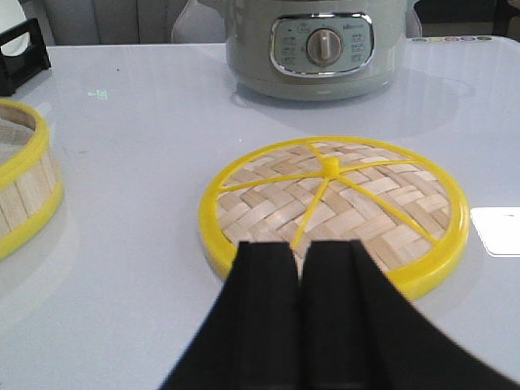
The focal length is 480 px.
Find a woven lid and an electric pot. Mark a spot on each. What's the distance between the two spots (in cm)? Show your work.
Woven lid: pixel (299, 192), depth ≈ 37.9 cm
Electric pot: pixel (314, 17), depth ≈ 53.7 cm
Offset in the image plane ≈ 18.1 cm
Depth offset = 53.7 − 37.9 = 15.8 cm
Straight-line distance = √(offset in the image plane² + depth offset²) = √(18.1² + 15.8²) = 24.0 cm
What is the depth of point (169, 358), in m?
0.296
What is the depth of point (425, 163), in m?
0.440
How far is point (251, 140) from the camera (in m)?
0.540
